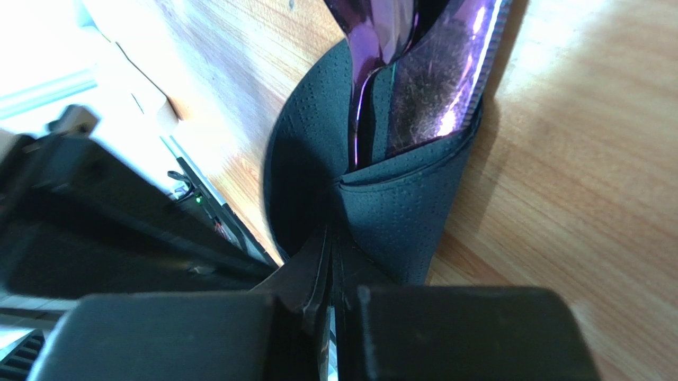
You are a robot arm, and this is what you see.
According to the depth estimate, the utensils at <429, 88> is 6 cm from the camera.
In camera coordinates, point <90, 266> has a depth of 11 cm.
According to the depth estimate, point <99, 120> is 14 cm from the camera.
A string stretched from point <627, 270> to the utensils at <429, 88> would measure 5 cm.
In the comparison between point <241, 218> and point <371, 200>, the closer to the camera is point <371, 200>.
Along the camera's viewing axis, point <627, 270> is 6 cm out.
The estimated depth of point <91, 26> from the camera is 53 cm.
